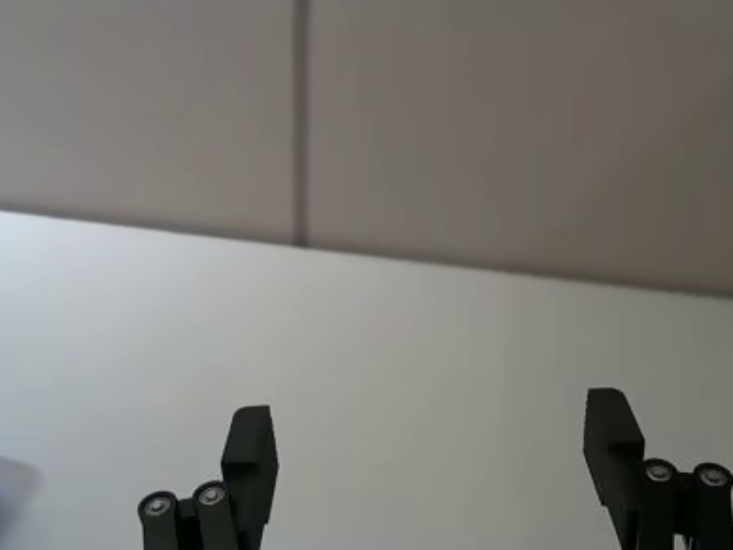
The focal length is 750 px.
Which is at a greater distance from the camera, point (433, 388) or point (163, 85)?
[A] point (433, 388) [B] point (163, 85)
[B]
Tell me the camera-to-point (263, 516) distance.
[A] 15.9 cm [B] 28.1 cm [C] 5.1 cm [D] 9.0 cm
[A]
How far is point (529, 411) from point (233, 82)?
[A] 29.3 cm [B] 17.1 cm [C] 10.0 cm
[A]
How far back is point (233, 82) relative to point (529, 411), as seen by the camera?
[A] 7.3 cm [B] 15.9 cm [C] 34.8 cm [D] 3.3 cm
[A]
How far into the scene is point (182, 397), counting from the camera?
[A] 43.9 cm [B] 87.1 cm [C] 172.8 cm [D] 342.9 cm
[A]
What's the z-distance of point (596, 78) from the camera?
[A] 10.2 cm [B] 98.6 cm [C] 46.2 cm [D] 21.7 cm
[C]
